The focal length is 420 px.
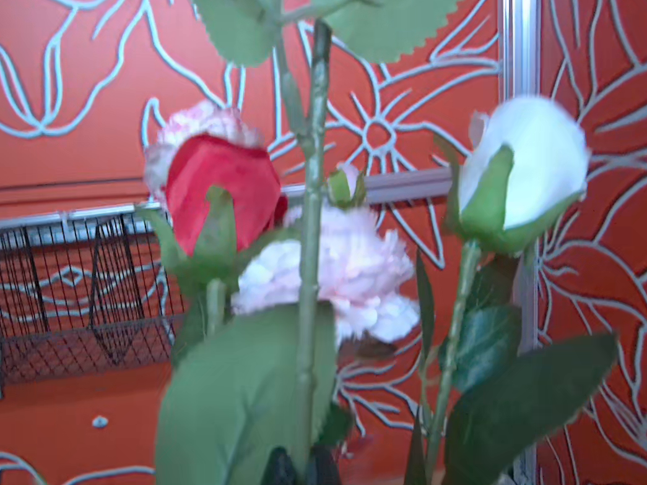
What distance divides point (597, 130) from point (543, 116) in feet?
1.131

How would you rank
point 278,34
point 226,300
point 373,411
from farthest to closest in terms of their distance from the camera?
1. point 373,411
2. point 226,300
3. point 278,34

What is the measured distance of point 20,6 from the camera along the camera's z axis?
437 millimetres

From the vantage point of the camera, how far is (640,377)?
1.417 ft

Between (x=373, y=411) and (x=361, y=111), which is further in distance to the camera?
(x=373, y=411)

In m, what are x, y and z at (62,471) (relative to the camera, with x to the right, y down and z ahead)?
(-0.356, 0.291, 0.556)

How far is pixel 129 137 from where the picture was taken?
48.3 cm

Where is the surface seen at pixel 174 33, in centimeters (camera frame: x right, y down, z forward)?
(-17.4, -22.9, 46.8)

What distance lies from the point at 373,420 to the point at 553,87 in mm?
468

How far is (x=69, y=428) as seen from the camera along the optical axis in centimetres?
54.7

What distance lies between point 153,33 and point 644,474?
682 millimetres

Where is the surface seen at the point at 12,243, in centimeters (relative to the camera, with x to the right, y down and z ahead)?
(-35.9, 0.1, 46.1)

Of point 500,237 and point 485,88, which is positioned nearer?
point 500,237

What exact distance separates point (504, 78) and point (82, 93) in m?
0.516

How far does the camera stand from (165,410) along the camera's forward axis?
94 millimetres

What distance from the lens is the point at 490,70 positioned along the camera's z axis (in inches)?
21.16

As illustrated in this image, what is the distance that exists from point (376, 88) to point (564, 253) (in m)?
0.294

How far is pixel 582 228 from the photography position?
477 millimetres

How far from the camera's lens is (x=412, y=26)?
0.287 ft

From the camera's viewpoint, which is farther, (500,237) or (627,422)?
(627,422)

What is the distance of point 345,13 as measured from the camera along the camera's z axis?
8.5 cm

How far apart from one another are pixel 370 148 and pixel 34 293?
1.493ft

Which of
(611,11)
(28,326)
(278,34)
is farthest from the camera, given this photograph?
(28,326)
